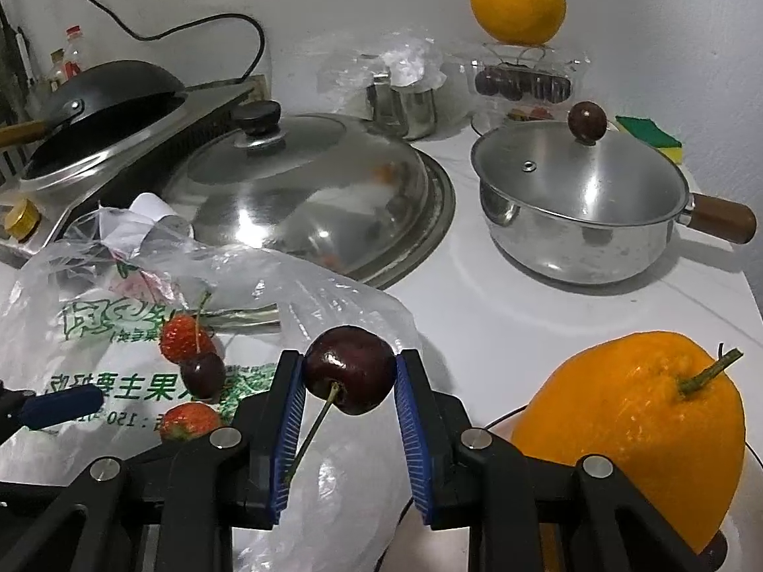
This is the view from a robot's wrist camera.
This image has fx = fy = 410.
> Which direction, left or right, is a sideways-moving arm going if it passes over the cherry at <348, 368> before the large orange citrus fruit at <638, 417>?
right
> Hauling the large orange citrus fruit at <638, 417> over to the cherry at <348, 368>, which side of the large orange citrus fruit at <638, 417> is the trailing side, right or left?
right
